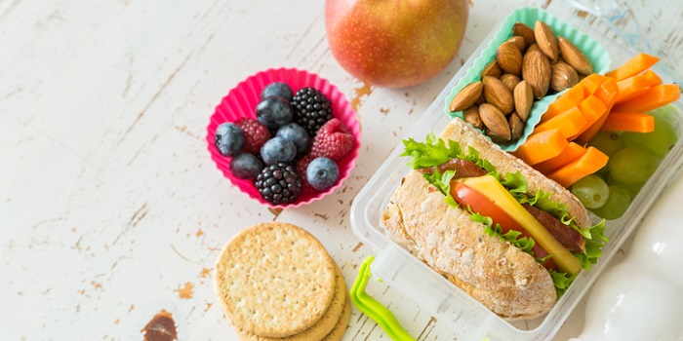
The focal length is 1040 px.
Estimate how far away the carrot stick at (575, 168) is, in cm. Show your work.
Edges: (558, 183), (602, 152)
Real span ≈ 2.4 cm
Span in pixels = √((602 - 558)² + (183 - 152)²) = 54 px
Distance = focal length · real span / span in pixels = 1040 · 2.4 / 54 = 46.2 cm
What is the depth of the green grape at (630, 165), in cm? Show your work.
Edges: (607, 165), (657, 165)
Real span ≈ 2.3 cm
Span in pixels = 657 - 607 = 50 px
Distance = focal length · real span / span in pixels = 1040 · 2.3 / 50 = 47.8 cm
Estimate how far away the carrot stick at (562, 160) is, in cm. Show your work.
Edges: (540, 171), (581, 145)
Real span ≈ 2.2 cm
Span in pixels = √((581 - 540)² + (171 - 145)²) = 49 px
Distance = focal length · real span / span in pixels = 1040 · 2.2 / 49 = 46.7 cm
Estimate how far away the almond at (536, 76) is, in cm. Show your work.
Edges: (537, 48), (537, 99)
Real span ≈ 2.4 cm
Span in pixels = 99 - 48 = 51 px
Distance = focal length · real span / span in pixels = 1040 · 2.4 / 51 = 48.9 cm
